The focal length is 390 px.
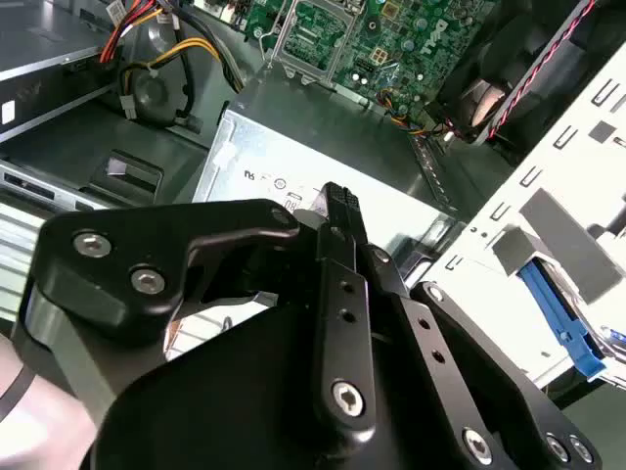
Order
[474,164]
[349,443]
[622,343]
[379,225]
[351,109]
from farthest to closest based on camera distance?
[622,343]
[351,109]
[474,164]
[379,225]
[349,443]

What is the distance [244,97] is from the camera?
215mm

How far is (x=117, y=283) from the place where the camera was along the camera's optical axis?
6.8 centimetres

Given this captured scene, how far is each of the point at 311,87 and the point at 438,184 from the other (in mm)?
122

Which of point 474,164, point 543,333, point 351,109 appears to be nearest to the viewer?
point 474,164

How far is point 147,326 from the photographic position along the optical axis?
68 mm

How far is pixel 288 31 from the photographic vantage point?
0.284m

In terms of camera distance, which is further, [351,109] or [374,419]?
[351,109]

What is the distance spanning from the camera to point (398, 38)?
0.291m

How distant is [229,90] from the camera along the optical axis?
32.9 centimetres

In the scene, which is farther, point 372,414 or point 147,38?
point 147,38

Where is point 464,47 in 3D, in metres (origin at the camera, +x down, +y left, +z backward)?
(-0.142, -0.116, -0.293)

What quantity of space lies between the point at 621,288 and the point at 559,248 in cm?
6.6

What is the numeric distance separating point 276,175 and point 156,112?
0.195 metres

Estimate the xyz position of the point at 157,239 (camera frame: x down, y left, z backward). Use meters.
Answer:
(0.001, 0.033, -0.082)

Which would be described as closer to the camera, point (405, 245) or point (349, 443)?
point (349, 443)

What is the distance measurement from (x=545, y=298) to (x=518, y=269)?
42mm

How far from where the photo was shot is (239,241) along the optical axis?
0.099 m

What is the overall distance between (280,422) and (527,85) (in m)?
0.180

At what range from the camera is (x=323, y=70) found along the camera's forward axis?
0.304 m

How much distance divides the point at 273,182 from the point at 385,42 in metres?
0.163

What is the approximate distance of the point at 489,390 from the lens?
9.3cm

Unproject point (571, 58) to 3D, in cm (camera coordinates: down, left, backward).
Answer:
(-7.7, -11.4, -16.7)
